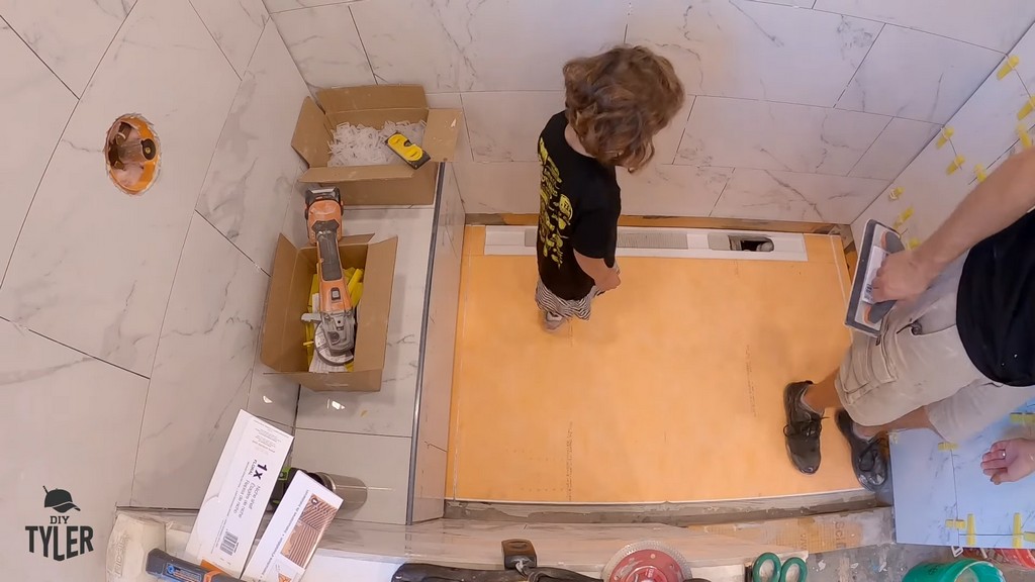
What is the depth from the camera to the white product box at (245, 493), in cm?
88.8
